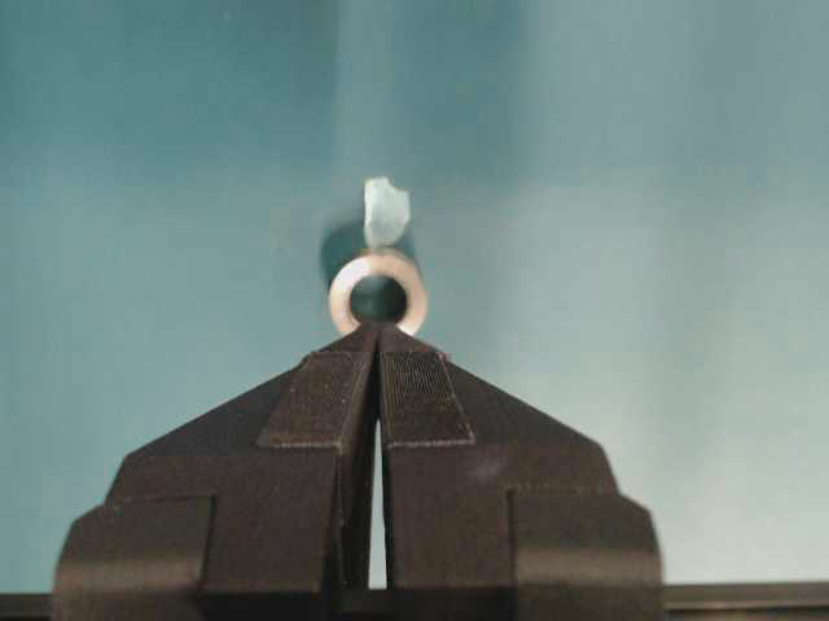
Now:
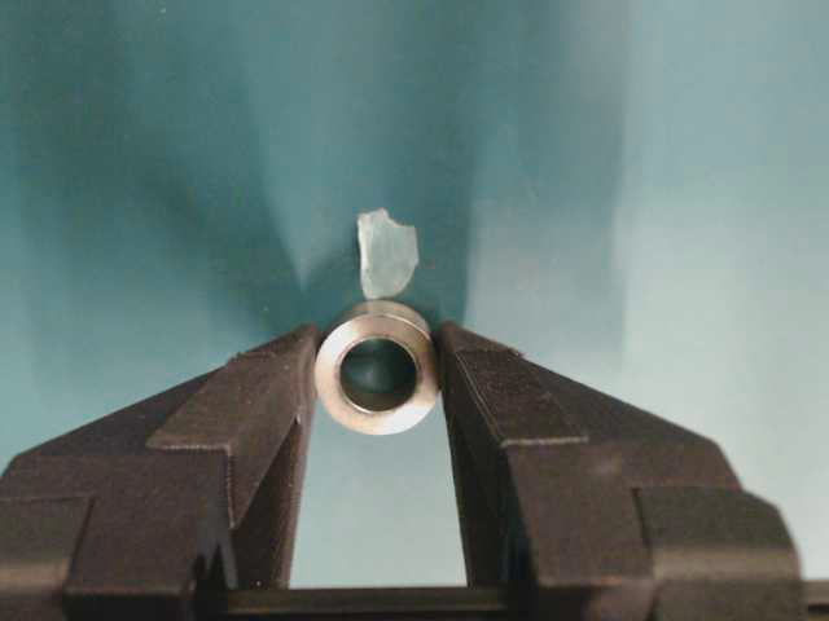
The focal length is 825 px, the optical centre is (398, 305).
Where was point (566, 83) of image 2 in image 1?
[522, 91]
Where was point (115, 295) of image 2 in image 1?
[181, 235]
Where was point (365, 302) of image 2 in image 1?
[368, 248]
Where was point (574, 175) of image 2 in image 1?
[526, 158]
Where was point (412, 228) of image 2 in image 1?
[405, 193]
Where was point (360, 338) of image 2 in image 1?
[365, 273]
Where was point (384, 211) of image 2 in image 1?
[385, 179]
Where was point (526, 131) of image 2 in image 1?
[492, 125]
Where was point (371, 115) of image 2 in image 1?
[378, 108]
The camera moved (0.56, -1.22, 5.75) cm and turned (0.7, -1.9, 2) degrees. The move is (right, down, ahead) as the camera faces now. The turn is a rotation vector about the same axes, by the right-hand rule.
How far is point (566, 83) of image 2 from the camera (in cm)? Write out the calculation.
Match in image 1: (522, 91)
Lens distortion: small
With the camera's turn undone = (522, 91) rotated by (-0.7, 1.9, -2) degrees = (542, 96)
Disparity in x = 542 - 566 = -24 px
Pixels from centre = 542 - 398 = 144 px
Depth = (focal length * move right - pixels from centre * move ahead) / disparity = (825 * 0.56 - 144 * 5.75) / (-24) = (462 - 828) / (-24) = -366 / (-24) = 15.2 cm
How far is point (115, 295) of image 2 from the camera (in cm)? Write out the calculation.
Match in image 1: (181, 235)
Lens distortion: small
With the camera's turn undone = (181, 235) rotated by (-0.7, 1.9, -2) degrees = (208, 253)
Disparity in x = 208 - 115 = 93 px
Pixels from centre = 208 - 398 = -190 px
Depth = (focal length * move right - pixels from centre * move ahead) / disparity = (825 * 0.56 - (-190) * 5.75) / 93 = (462 - (-1092.5)) / 93 = 1554.5 / 93 = 16.7 cm
